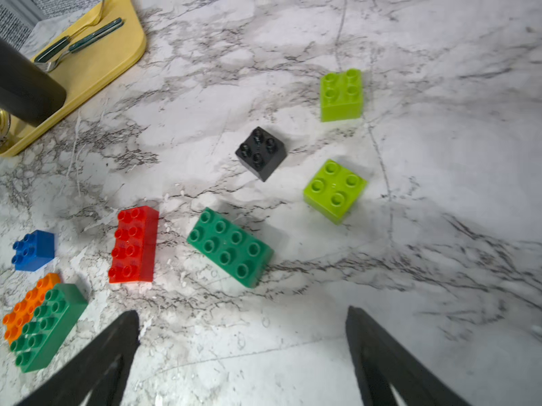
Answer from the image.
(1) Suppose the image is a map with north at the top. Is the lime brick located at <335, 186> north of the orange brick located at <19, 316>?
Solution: yes
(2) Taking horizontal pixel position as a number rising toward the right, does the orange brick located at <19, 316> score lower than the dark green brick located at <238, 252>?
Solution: yes
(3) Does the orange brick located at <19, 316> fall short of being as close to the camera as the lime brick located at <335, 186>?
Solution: yes
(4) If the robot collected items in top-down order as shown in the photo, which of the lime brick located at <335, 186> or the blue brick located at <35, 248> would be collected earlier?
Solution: the lime brick
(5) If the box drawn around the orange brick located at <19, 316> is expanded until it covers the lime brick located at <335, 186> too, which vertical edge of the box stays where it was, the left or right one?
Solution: left
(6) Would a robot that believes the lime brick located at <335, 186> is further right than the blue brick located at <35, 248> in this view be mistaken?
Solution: no
